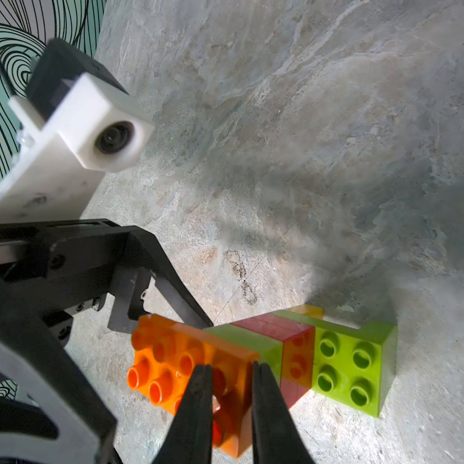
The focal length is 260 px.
| the studded orange brick near (x=170, y=362) lateral position vs fingertips | Left by 24 millimetres |
| the studded orange brick near (x=170, y=362) offset from fingertips along pointing direction | 12 millimetres |
